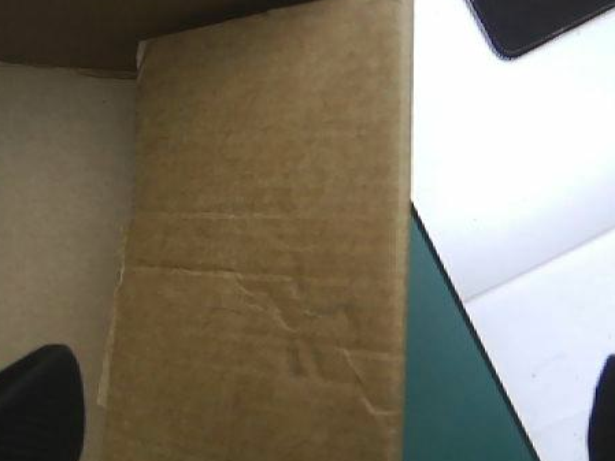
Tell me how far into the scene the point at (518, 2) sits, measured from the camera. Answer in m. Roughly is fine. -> 0.43
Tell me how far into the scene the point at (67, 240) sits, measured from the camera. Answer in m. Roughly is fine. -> 0.27
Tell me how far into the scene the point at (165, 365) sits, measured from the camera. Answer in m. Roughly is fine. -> 0.21
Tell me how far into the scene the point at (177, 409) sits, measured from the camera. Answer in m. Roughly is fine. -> 0.21
